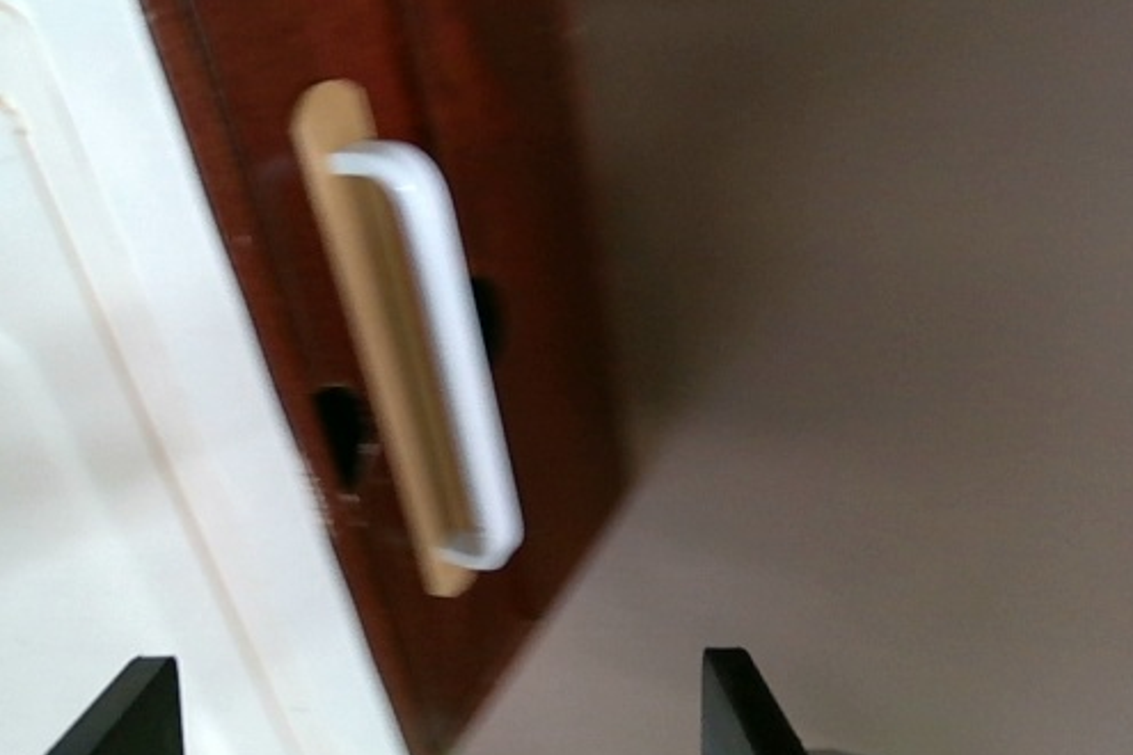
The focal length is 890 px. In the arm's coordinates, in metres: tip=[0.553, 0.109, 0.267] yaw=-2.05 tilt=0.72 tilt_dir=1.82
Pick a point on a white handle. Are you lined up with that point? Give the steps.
White handle: at (399, 168)
Where the gripper would land if lowered straight down: (840, 137)
Offset right in the image ≈ -0.090 m
Offset up in the image ≈ 0.026 m, ignoring height (the point only appears below the landing spot because of the viewpoint)
Image right, in the arm's axes = (cos(yaw), sin(yaw)) = (cos(-2.05), sin(-2.05)) = (-0.461, -0.887)
Image up, in the arm's axes = (-sin(yaw), cos(yaw)) = (0.887, -0.461)
Move = offset right * image right + offset up * image up = -0.090 * (-0.461, -0.887) + 0.026 * (0.887, -0.461) = (0.065, 0.068) m
Target = tip + move = (0.553, 0.109) + (0.065, 0.068) = (0.618, 0.177) m
Distance to move = sqrt(0.065^2 + 0.068^2) = 0.094 m
Lined up (within 0.02 m)? 0.094 >= 0.02, so no
